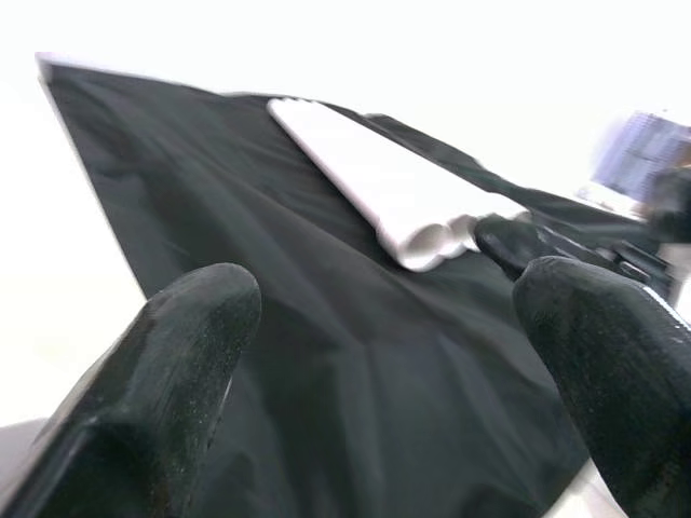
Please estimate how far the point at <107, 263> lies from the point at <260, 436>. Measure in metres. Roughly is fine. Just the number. 0.12
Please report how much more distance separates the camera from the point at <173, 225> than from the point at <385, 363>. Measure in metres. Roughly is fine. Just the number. 0.07
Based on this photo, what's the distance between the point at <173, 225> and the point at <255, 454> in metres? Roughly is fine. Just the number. 0.18
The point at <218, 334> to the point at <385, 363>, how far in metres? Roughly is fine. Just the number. 0.17
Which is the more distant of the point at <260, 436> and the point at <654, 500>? point at <260, 436>
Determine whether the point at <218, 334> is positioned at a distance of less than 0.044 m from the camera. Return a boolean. false
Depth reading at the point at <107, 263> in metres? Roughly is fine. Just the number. 0.22
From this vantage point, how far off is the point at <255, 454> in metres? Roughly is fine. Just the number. 0.18
